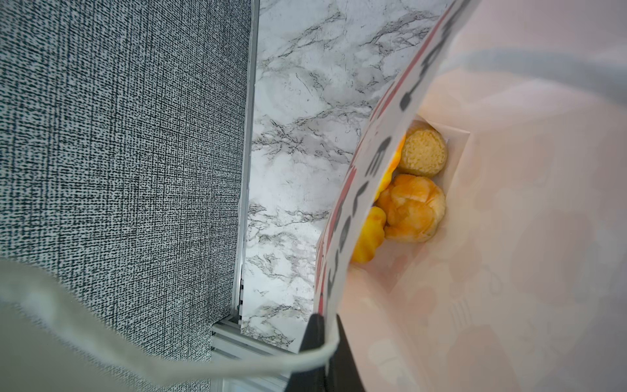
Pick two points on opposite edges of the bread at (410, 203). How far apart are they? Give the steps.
Physical span: about 6.1 cm
Opposite edges: (410, 175), (410, 241)
Span in the image = 241 - 175 = 66 px
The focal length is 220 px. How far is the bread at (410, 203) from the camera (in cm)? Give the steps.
Distance = focal length * physical span / span in the image = 220 * 6.1 / 66 = 20.3 cm
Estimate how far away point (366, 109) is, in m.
0.330
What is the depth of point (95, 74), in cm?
25.4
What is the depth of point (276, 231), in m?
0.384
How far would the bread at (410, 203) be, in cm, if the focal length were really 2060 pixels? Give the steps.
Distance = focal length * physical span / span in the image = 2060 * 6.1 / 66 = 190.4 cm
